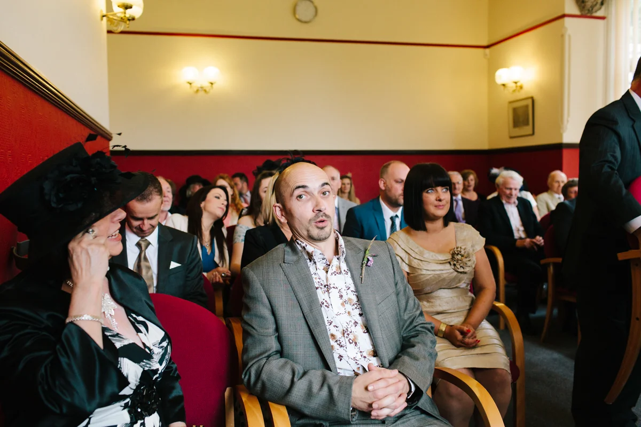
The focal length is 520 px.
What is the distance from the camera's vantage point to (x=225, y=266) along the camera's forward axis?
392cm

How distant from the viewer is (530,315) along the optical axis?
5.05m

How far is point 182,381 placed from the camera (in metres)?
1.80

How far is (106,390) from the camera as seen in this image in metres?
1.24

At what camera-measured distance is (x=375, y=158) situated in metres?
9.15

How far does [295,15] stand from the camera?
340 inches

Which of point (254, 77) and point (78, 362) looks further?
point (254, 77)

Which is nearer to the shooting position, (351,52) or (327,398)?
(327,398)

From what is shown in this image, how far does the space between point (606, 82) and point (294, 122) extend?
475 centimetres

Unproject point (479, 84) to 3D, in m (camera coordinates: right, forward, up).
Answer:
(2.89, 9.36, 2.34)

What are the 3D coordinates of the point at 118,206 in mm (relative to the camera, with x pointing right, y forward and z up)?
(-519, 1324, 17)

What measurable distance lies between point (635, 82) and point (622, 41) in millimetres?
5879

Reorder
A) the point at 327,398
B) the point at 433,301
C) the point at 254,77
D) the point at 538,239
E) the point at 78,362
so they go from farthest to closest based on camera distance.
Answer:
the point at 254,77 > the point at 538,239 > the point at 433,301 > the point at 327,398 > the point at 78,362

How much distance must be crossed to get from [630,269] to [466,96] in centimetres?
764

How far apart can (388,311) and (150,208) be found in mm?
1317

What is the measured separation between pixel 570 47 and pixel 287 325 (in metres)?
7.19

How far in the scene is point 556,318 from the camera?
4836mm

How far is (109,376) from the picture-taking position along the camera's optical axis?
125 cm

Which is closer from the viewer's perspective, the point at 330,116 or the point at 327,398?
the point at 327,398

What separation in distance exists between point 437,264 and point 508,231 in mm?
2687

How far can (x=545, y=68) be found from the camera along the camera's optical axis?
7.82m

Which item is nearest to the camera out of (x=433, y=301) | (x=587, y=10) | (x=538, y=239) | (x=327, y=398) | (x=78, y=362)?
(x=78, y=362)

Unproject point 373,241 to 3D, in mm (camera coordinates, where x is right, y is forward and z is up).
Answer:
(206, 2023, -110)
